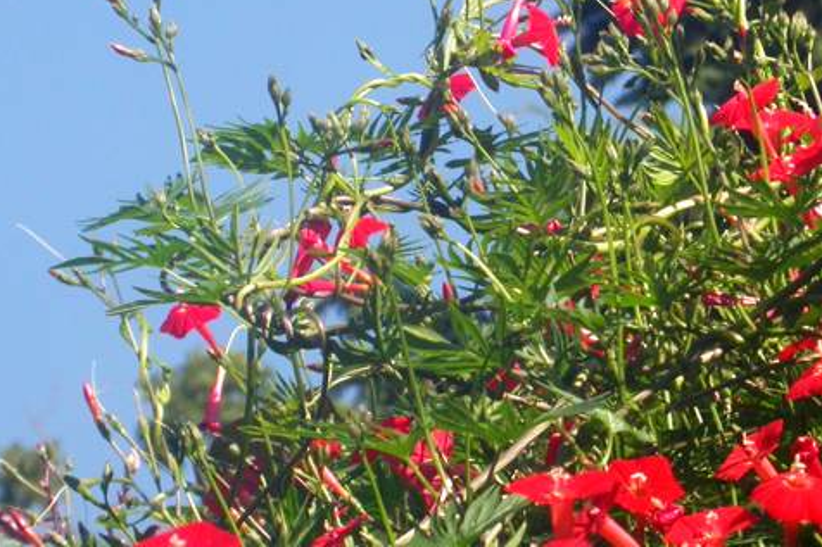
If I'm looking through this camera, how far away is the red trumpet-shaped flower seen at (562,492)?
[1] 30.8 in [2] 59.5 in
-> [1]
